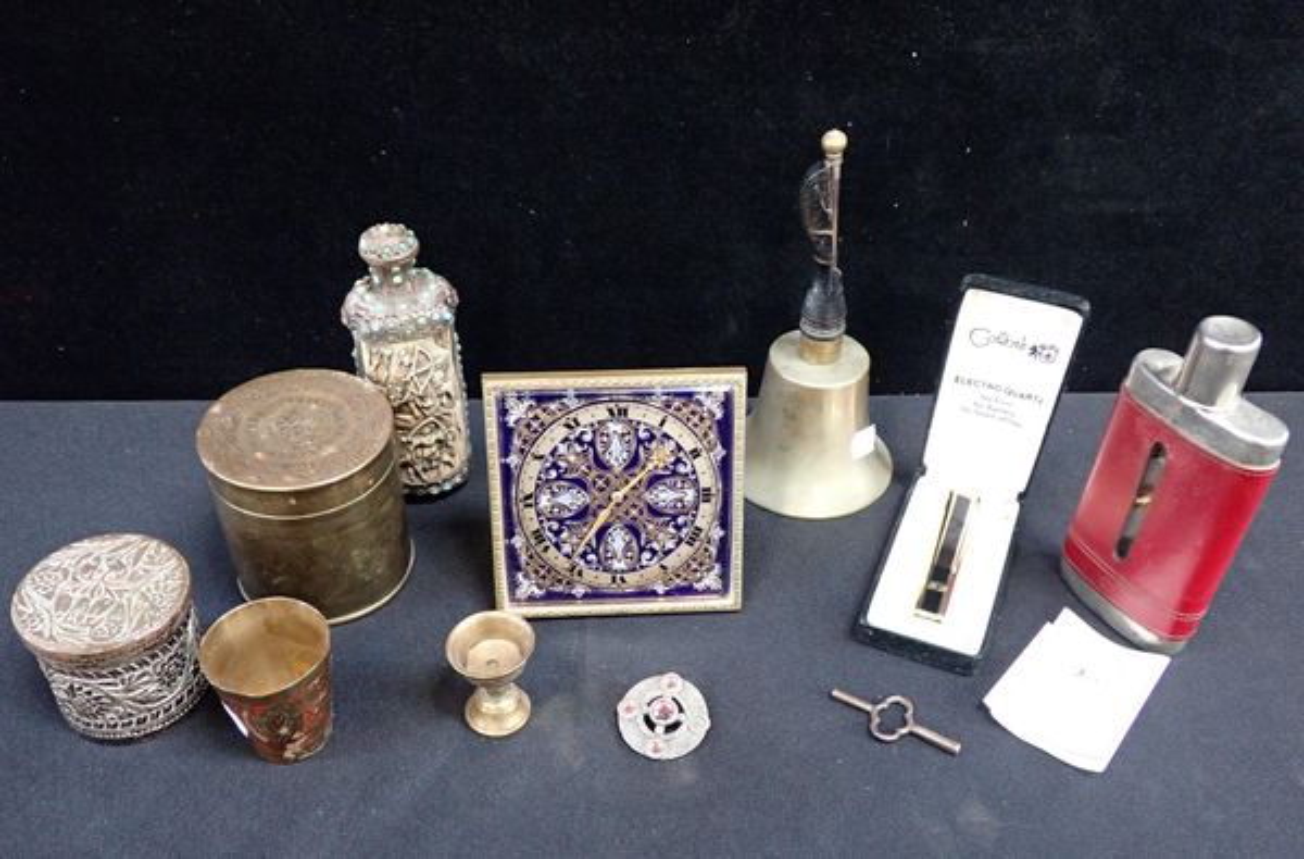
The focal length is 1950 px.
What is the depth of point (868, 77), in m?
1.003
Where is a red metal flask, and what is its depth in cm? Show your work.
Location: (1174, 486)
Edge pixels: (1122, 633), (1231, 320)
Size in pixels = √((1231 − 1122)² + (633 − 320)²) = 331 px
Real size ≈ 15.7 cm
Depth = focal length × real size / size in pixels = 1950 × 15.7 / 331 = 92.5 cm
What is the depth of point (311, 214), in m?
1.055
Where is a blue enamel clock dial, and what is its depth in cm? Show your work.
Location: (616, 492)
Edge pixels: (503, 499), (731, 488)
Size in pixels = √((731 − 503)² + (499 − 488)²) = 228 px
Real size ≈ 11.2 cm
Depth = focal length × real size / size in pixels = 1950 × 11.2 / 228 = 95.8 cm
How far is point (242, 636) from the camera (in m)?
0.919
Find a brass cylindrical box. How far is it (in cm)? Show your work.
Location: (309, 490)
Edge pixels: (266, 377), (357, 616)
Size in pixels = √((357 − 266)² + (616 − 377)²) = 256 px
Real size ≈ 12.3 cm
Depth = focal length × real size / size in pixels = 1950 × 12.3 / 256 = 93.7 cm
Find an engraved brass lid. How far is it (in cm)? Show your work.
Location: (294, 431)
Edge pixels: (198, 446), (392, 416)
Size in pixels = √((392 − 198)² + (446 − 416)²) = 196 px
Real size ≈ 9.4 cm
Depth = focal length × real size / size in pixels = 1950 × 9.4 / 196 = 93.5 cm
